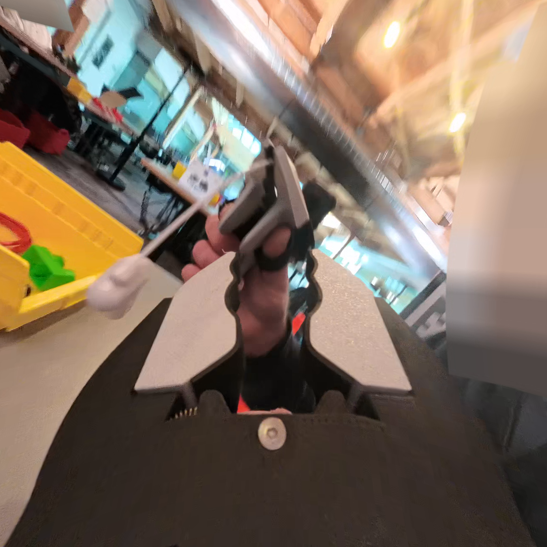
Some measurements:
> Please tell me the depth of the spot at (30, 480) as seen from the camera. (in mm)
About 181 mm
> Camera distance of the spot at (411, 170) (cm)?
About 383.6 cm
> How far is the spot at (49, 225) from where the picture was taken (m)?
About 0.386 m
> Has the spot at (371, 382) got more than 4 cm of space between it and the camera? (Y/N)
Y
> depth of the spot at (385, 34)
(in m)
About 2.600 m
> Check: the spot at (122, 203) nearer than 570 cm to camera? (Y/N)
Y
